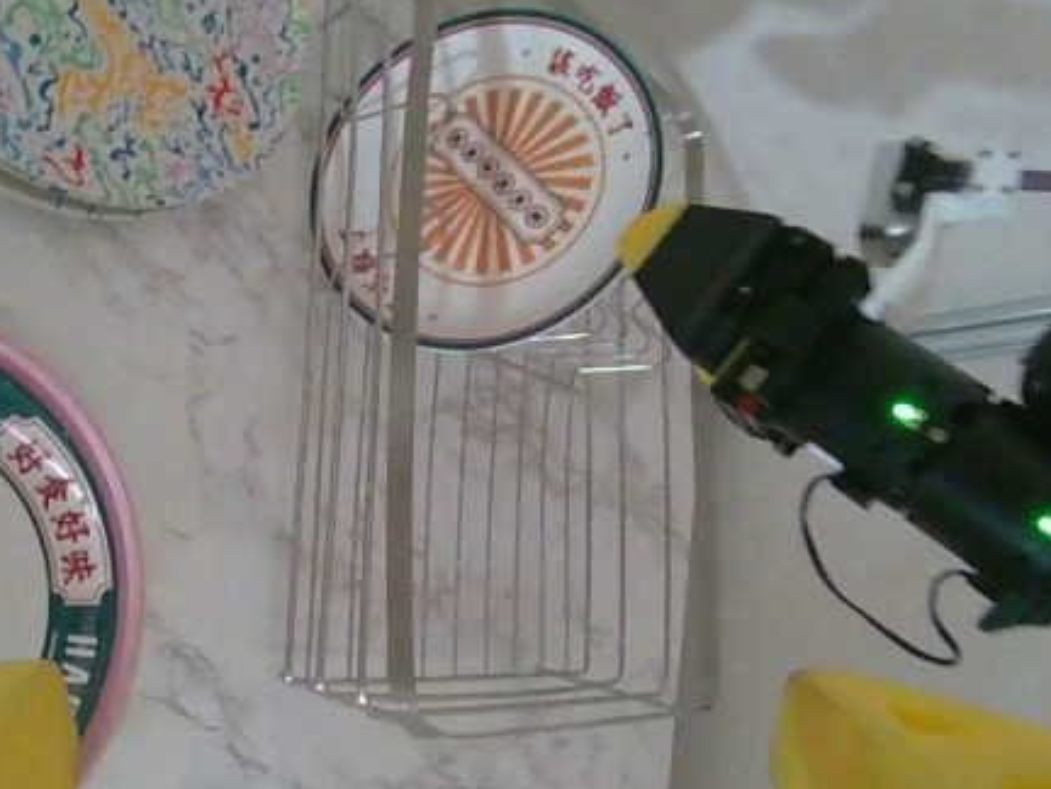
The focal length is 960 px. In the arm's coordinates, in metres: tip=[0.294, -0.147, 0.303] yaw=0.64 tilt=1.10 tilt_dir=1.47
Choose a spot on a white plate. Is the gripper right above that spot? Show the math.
White plate: pixel (546, 137)
Where the gripper would land: left of the image
Error right in the image ≈ 0.302 m
Error up in the image ≈ 0.244 m
Image right, in the arm's axes = (cos(yaw), sin(yaw)) = (cos(0.64), sin(0.64)) = (0.802, 0.597)
Image up, in the arm's axes = (-sin(yaw), cos(yaw)) = (-0.597, 0.802)
Move = error right · image right + error up · image up = 0.302 · (0.802, 0.597) + 0.244 · (-0.597, 0.802) = (0.097, 0.376) m
Goal = tip + move = (0.294, -0.147) + (0.097, 0.376) = (0.391, 0.229) m
Length of the move = √(0.097² + 0.376²) = 0.388 m
Lined up (within 0.02 m)? 0.388 ≥ 0.02, so no
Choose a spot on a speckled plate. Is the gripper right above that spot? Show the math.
Speckled plate: pixel (91, 8)
Where the gripper would land: left of the image
Error right in the image ≈ 0.116 m
Error up in the image ≈ 0.260 m
Image right, in the arm's axes = (cos(yaw), sin(yaw)) = (cos(0.64), sin(0.64)) = (0.802, 0.597)
Image up, in the arm's axes = (-sin(yaw), cos(yaw)) = (-0.597, 0.802)
Move = error right · image right + error up · image up = 0.116 · (0.802, 0.597) + 0.260 · (-0.597, 0.802) = (-0.062, 0.278) m
Goal = tip + move = (0.294, -0.147) + (-0.062, 0.278) = (0.232, 0.131) m
Length of the move = √((-0.062)² + 0.278²) = 0.285 m
Lined up (within 0.02 m)? 0.285 ≥ 0.02, so no
